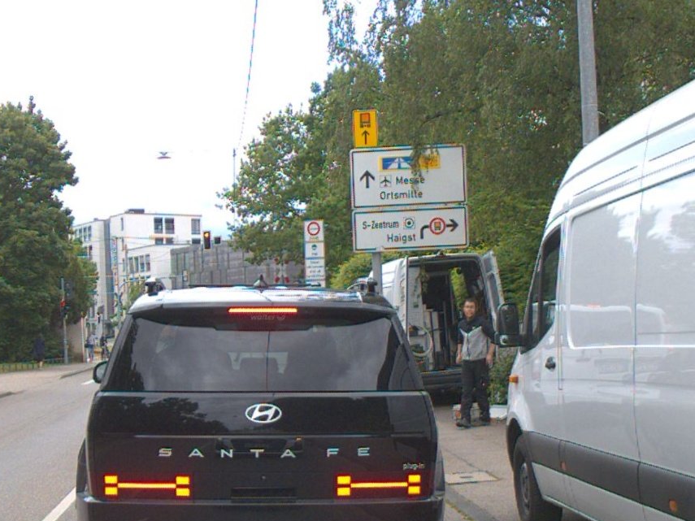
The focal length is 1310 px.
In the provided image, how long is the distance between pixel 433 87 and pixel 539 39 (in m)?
1.89

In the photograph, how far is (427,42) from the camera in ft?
73.2

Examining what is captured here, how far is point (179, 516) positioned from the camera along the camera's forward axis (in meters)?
5.89

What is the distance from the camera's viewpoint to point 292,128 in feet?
208

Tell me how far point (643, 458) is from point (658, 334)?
69cm

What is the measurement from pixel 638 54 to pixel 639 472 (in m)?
12.2

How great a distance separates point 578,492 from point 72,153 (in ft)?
175

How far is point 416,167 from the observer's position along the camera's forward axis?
2311 cm

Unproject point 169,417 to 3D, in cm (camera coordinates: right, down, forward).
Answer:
(-81, 68, 591)

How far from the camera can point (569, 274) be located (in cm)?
848

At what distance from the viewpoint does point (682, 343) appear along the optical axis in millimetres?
6388

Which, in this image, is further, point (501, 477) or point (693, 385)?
point (501, 477)

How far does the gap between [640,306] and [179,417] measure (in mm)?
2570

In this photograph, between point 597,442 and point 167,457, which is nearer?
point 167,457

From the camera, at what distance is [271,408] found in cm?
590

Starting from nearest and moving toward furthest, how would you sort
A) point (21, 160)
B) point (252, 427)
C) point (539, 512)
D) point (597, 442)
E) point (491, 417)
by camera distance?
1. point (252, 427)
2. point (597, 442)
3. point (539, 512)
4. point (491, 417)
5. point (21, 160)

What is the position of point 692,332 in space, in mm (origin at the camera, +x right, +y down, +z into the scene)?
(1596, 318, 6196)

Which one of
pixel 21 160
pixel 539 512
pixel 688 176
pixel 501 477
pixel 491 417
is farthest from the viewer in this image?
pixel 21 160

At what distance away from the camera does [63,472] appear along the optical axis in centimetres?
1388

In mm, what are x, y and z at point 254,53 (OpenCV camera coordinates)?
(-1664, -3534, 23598)

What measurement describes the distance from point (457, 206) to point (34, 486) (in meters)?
12.0

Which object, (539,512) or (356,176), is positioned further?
(356,176)

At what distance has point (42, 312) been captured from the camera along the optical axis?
70.4 metres
